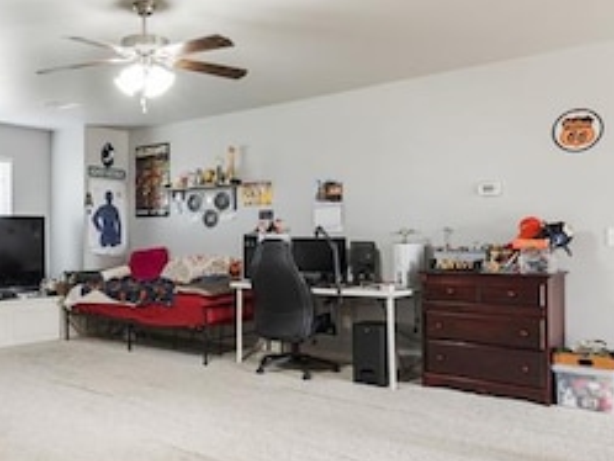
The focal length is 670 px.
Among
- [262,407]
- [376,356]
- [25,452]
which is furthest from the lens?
[376,356]

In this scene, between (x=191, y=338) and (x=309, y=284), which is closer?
(x=309, y=284)

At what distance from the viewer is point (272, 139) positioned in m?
6.45

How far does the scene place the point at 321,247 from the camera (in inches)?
228

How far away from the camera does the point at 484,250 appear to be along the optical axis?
520 cm

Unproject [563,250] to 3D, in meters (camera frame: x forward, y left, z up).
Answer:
(5.11, -1.67, -0.15)

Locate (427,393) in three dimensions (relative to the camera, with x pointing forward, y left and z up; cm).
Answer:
(484, -76, -112)

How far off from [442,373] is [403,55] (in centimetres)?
225

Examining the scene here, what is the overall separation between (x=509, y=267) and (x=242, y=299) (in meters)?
2.37

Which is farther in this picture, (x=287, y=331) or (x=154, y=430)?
(x=287, y=331)

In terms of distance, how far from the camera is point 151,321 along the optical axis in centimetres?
604

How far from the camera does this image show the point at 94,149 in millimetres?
7122

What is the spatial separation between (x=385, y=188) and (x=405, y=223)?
0.33 meters

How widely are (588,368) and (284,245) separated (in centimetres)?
206

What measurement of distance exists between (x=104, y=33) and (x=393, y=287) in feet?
8.99

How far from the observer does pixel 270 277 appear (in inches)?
204

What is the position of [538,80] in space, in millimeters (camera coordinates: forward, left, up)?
(5212, -1533, 1044)

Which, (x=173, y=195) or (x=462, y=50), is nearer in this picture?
(x=462, y=50)

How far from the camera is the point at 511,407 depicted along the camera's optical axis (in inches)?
179

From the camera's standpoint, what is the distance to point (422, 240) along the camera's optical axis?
566 cm

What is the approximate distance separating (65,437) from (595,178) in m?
3.83

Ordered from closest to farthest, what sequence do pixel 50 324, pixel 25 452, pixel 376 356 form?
pixel 25 452 → pixel 376 356 → pixel 50 324

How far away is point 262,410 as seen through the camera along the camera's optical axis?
419 centimetres
